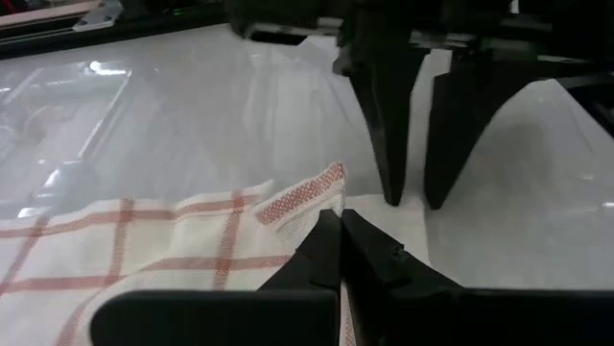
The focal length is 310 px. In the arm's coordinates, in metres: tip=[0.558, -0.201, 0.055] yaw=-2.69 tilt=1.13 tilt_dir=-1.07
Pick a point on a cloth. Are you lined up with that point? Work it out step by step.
Cloth: at (214, 241)
Spot straight below the gripper: (343, 289)
Offset right in the picture ~ -0.064 m
Offset up in the picture ~ 0.026 m
Picture right, in the arm's axes = (cos(yaw), sin(yaw)) = (cos(-2.69), sin(-2.69)) = (-0.900, -0.436)
Picture up, in the arm's axes = (-sin(yaw), cos(yaw)) = (0.436, -0.900)
Move = offset right * picture right + offset up * picture up = -0.064 * (-0.900, -0.436) + 0.026 * (0.436, -0.900) = (0.069, 0.005) m
Target = tip + move = (0.558, -0.201) + (0.069, 0.005) = (0.627, -0.196) m
Distance to move = sqrt(0.069**2 + 0.005**2) = 0.069 m
Lined up (within 0.02 m)? 0.069 >= 0.02, so no
